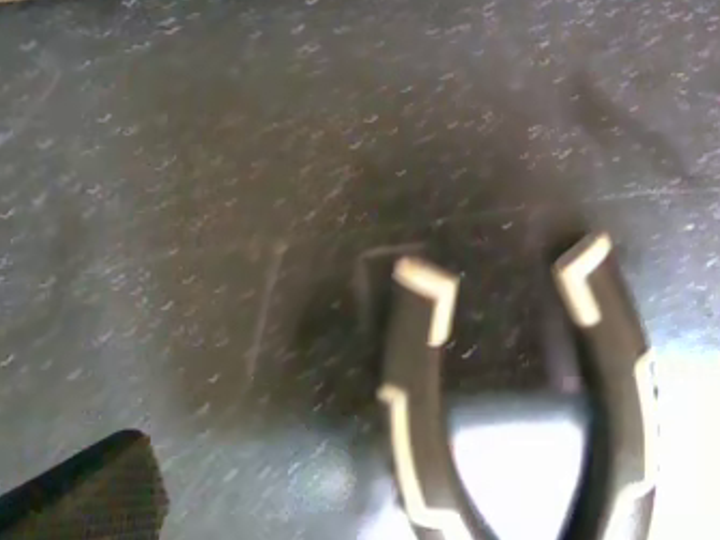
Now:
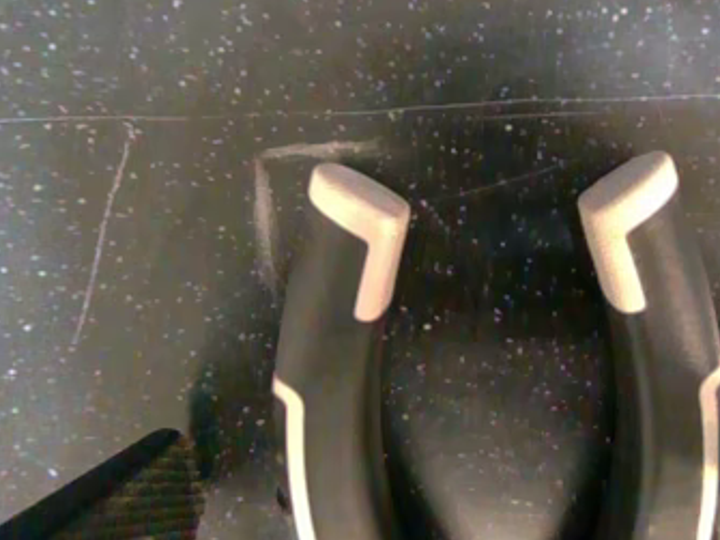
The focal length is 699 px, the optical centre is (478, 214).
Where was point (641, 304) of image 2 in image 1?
[597, 320]
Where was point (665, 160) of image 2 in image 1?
[602, 236]
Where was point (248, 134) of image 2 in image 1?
[350, 243]
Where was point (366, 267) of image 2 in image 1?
[434, 316]
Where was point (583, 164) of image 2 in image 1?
[554, 243]
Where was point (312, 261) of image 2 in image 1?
[405, 312]
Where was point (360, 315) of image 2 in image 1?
[431, 344]
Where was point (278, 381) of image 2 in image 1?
[383, 390]
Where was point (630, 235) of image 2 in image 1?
[585, 279]
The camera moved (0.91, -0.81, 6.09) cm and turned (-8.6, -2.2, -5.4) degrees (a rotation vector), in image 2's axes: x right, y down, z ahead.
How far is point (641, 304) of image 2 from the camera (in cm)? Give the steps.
Same point in image 1: (597, 320)
Lens distortion: small
Corrected for the turn = (597, 320) rotated by (8.6, 2.2, 5.4) degrees = (618, 227)
Shift in y = 227 − 304 = -77 px
Pixels from centre = 227 − 214 = 13 px
Depth = (focal length × move down − pixels from centre × move ahead) ÷ shift = (699 × (-0.81) − 13 × 6.09) ÷ (-77) = (-566.19 − 79.17) ÷ (-77) = -645.36 ÷ (-77) = 8.4 cm
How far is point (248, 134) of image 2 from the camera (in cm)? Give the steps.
Same point in image 1: (350, 243)
Lens distortion: small
Corrected for the turn = (350, 243) rotated by (8.6, 2.2, 5.4) degrees = (380, 127)
Shift in x = 380 − 248 = 132 px
Pixels from centre = 380 − 478 = -98 px
Depth = (focal length × move right − pixels from centre × move ahead) ÷ shift = (699 × 0.91 − (-98) × 6.09) ÷ 132 = (636.09 − (-596.82)) ÷ 132 = 1232.91 ÷ 132 = 9.3 cm
